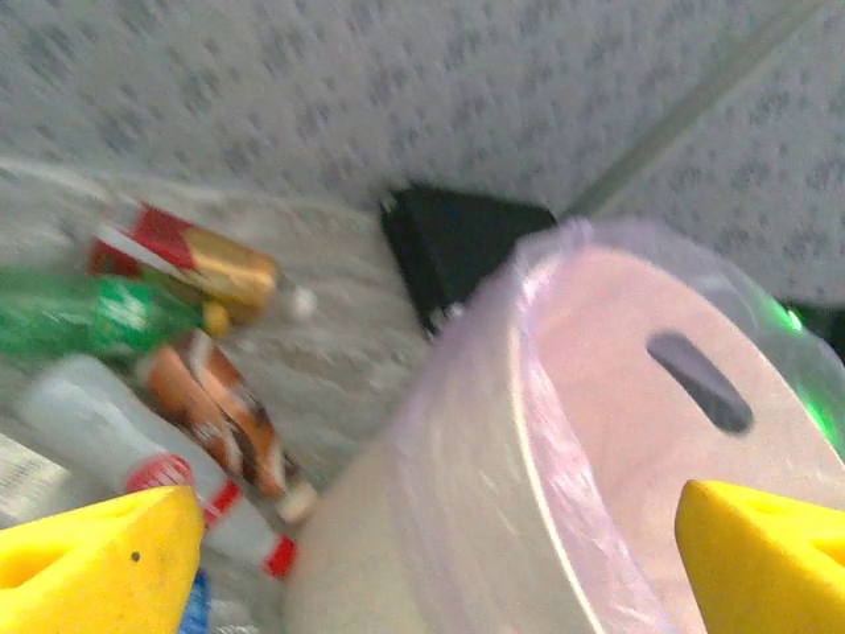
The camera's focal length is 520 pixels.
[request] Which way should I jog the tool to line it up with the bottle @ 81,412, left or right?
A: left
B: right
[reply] A
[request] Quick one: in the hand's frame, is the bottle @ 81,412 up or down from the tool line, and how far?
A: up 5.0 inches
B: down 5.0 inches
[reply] B
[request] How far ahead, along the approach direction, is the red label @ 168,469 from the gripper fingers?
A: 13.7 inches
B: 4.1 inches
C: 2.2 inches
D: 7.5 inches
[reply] D
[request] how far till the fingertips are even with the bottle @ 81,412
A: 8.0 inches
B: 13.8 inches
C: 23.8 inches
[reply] A
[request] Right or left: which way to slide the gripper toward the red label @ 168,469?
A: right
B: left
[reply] B
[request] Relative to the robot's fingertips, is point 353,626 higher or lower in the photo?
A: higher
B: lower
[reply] B
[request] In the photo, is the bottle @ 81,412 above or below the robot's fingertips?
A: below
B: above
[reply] B
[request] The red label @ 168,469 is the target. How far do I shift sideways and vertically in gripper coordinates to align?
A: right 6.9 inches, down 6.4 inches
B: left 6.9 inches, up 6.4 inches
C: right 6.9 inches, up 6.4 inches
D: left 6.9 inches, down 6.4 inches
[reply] D
